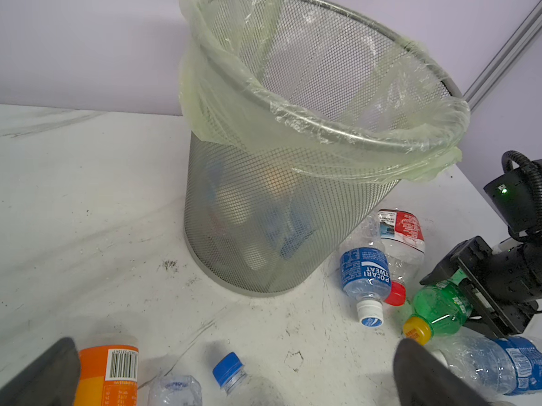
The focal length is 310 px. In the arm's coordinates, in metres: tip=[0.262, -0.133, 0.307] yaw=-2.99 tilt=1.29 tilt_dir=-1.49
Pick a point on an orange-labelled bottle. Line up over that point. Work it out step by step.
Orange-labelled bottle: pixel (105, 402)
Going straight down, the gripper lands: below the image
Offset right in the image ≈ -0.059 m
Offset up in the image ≈ 0.037 m
Image right, in the arm's axes = (cos(yaw), sin(yaw)) = (cos(-2.99), sin(-2.99)) = (-0.989, -0.151)
Image up, in the arm's axes = (-sin(yaw), cos(yaw)) = (0.151, -0.989)
Move = offset right × image right + offset up × image up = -0.059 × (-0.989, -0.151) + 0.037 × (0.151, -0.989) = (0.064, -0.028) m
Target = tip + move = (0.262, -0.133) + (0.064, -0.028) = (0.326, -0.161) m
Distance to move = √(0.064² + (-0.028)²) = 0.070 m
Lined up before the move (within 0.02 m)? 0.070 ≥ 0.02, so no
